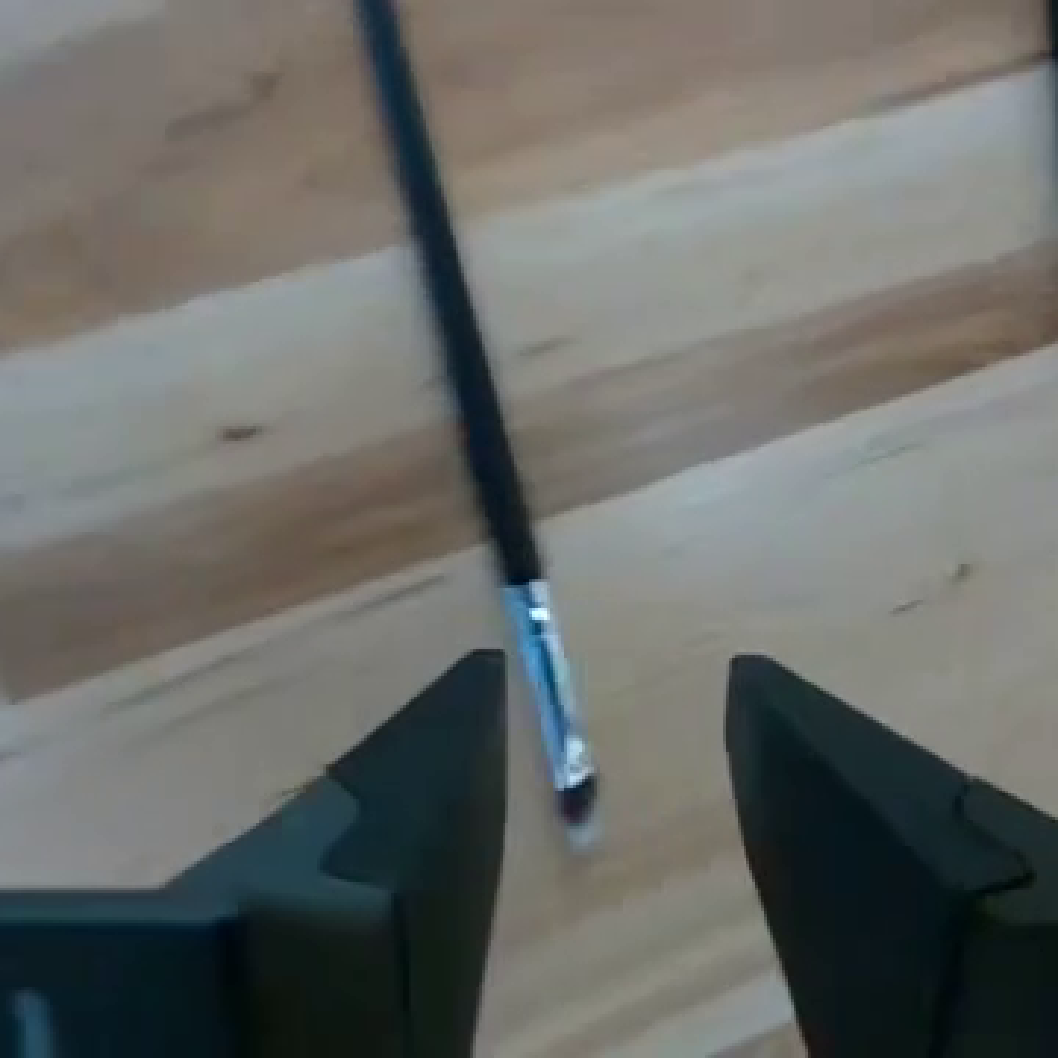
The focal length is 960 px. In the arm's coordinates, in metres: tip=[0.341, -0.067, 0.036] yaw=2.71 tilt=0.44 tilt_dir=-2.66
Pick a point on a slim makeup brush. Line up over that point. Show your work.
Slim makeup brush: at (454, 357)
Spot straight below the gripper: (552, 666)
Error right in the picture ≈ -0.015 m
Error up in the picture ≈ 0.045 m
Picture right, in the arm's axes = (cos(yaw), sin(yaw)) = (cos(2.71), sin(2.71)) = (-0.908, 0.418)
Picture up, in the arm's axes = (-sin(yaw), cos(yaw)) = (-0.418, -0.908)
Move = error right * picture right + error up * picture up = -0.015 * (-0.908, 0.418) + 0.045 * (-0.418, -0.908) = (-0.005, -0.047) m
Goal = tip + move = (0.341, -0.067) + (-0.005, -0.047) = (0.336, -0.114) m
Distance to move = sqrt((-0.005)^2 + (-0.047)^2) = 0.047 m
Lined up already (within 0.02 m)? 0.047 >= 0.02, so no
